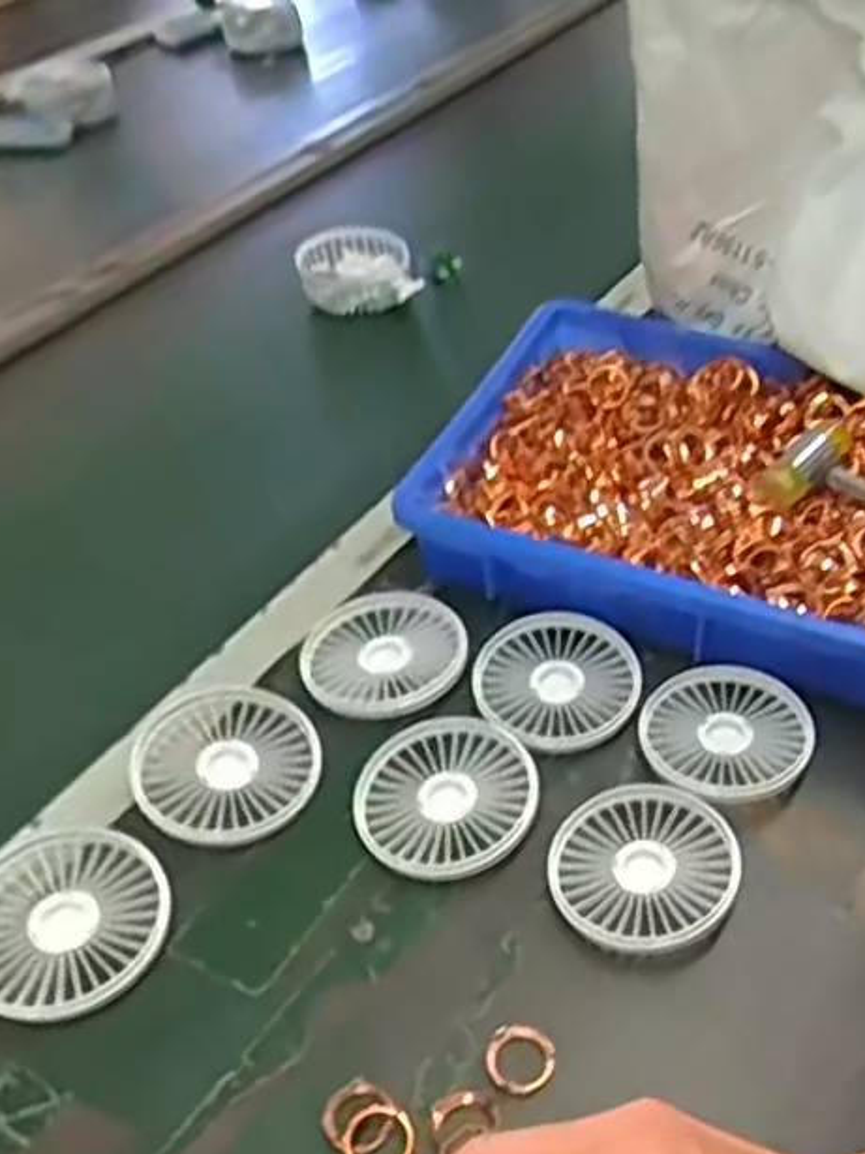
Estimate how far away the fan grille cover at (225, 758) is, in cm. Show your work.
Opposite edges: (128, 768), (323, 768)
Actual span ~ 9.7 cm
Span in pixels = 323 - 128 = 195 px
Focal length ~ 1110 px
Depth = focal length * actual span / span in pixels = 1110 * 9.7 / 195 = 55.2 cm
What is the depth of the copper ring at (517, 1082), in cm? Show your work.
Opposite edges: (519, 1023), (519, 1098)
Actual span ~ 3.2 cm
Span in pixels = 1098 - 1023 = 75 px
Depth = focal length * actual span / span in pixels = 1110 * 3.2 / 75 = 47.4 cm
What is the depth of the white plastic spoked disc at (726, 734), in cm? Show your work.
Opposite edges: (637, 734), (816, 734)
Actual span ~ 9.3 cm
Span in pixels = 816 - 637 = 179 px
Depth = focal length * actual span / span in pixels = 1110 * 9.3 / 179 = 57.7 cm
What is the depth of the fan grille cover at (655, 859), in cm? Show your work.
Opposite edges: (546, 869), (742, 869)
Actual span ~ 9.2 cm
Span in pixels = 742 - 546 = 196 px
Depth = focal length * actual span / span in pixels = 1110 * 9.2 / 196 = 52.1 cm
